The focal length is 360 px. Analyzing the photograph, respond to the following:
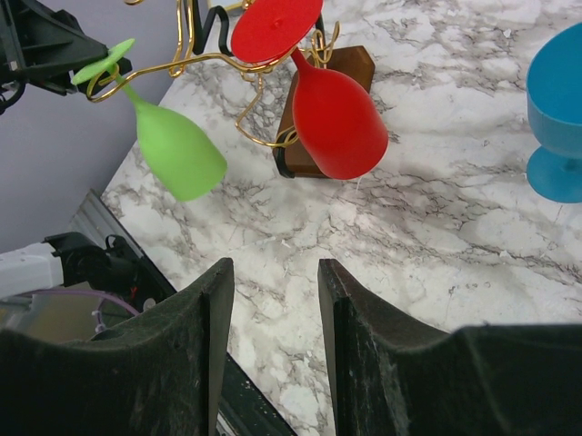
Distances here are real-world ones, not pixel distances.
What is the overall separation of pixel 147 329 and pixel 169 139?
14.71 inches

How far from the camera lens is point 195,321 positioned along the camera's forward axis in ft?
0.280

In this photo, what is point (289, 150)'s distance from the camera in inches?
20.93

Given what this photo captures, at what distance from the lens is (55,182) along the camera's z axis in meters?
0.765

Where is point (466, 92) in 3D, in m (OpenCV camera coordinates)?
(0.219, -0.161, 0.447)

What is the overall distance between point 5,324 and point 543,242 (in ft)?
3.530

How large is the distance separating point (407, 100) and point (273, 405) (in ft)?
1.446

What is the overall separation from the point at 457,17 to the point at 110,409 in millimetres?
586

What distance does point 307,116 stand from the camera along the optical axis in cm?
31.3

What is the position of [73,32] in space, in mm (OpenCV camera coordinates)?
(-217, -186, 350)

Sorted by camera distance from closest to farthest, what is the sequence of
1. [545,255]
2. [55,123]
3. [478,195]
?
[545,255], [478,195], [55,123]

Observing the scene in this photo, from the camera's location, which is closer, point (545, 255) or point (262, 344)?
point (545, 255)

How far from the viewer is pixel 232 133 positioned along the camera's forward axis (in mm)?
642

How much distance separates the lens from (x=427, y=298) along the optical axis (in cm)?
40.1

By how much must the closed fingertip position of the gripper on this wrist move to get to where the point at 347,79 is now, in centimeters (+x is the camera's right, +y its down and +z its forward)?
(5.5, -14.0, 16.1)

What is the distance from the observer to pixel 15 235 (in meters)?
0.763

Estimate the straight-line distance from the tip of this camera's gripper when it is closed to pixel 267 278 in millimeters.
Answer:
373

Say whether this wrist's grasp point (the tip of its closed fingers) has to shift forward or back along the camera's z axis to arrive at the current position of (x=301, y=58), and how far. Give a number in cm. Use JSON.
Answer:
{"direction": "forward", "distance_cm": 12.9}

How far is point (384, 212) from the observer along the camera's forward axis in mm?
456

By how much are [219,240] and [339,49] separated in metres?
0.353

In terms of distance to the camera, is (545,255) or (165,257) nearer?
(545,255)

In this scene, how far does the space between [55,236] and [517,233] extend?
0.645 meters

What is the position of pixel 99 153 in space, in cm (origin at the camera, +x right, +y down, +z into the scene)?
(-43.4, -14.8, 79.8)

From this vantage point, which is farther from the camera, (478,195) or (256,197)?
(256,197)

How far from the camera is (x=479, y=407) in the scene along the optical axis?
3.2 centimetres

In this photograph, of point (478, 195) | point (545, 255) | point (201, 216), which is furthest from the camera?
point (201, 216)

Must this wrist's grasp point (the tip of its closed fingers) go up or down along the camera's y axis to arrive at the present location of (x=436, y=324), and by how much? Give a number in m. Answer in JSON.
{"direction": "down", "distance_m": 0.096}
